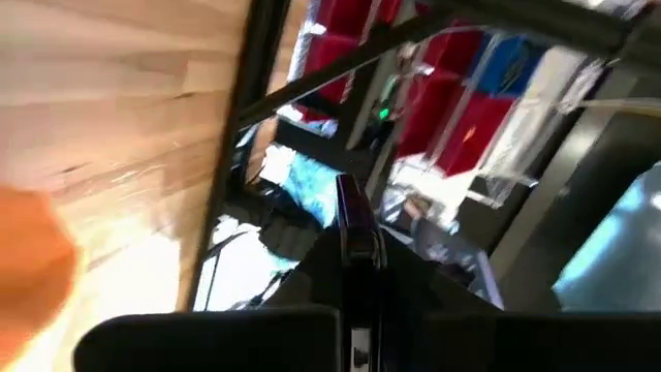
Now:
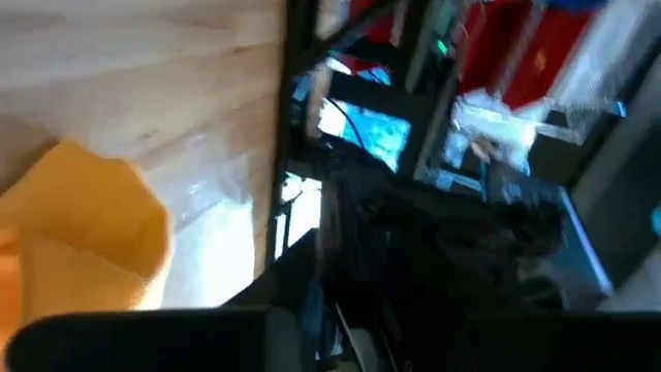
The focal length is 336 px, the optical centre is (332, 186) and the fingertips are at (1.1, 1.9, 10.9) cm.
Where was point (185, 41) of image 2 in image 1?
[126, 82]
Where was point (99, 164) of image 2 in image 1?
[11, 196]
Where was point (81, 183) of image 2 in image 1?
out of view
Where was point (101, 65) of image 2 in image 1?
[23, 97]
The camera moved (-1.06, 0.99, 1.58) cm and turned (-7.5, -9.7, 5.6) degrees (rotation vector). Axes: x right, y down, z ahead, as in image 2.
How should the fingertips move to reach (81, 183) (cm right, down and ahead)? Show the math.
In image 1: out of view, so can't triangulate
Depth by eye ≈ 21.2 cm
Right of the camera ≈ -16.1 cm
Down from the camera ≈ -0.2 cm
Offset = (right, down, depth) − fingertips = (-16.1, -0.2, 21.2) − (1.1, 1.9, 10.9) = (-17.2, -2.1, 10.3) cm
Between the fingers? no
